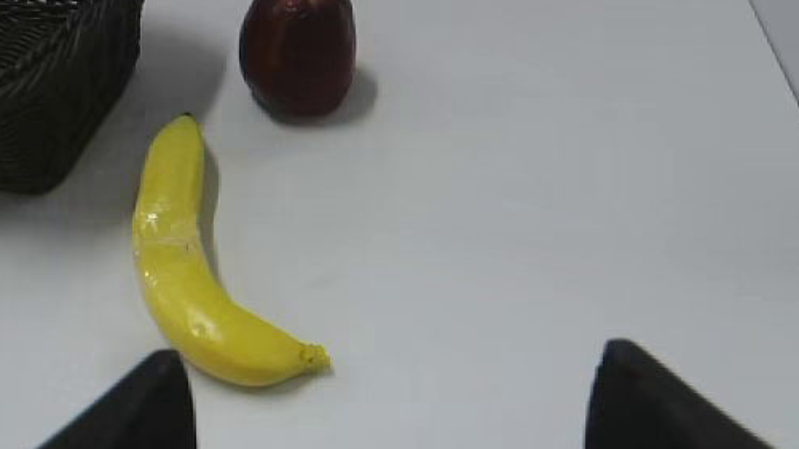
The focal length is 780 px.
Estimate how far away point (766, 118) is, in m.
0.52
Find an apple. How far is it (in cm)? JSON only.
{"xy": [299, 45], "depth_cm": 46.0}
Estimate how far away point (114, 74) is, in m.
0.49
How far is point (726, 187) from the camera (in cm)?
48.2
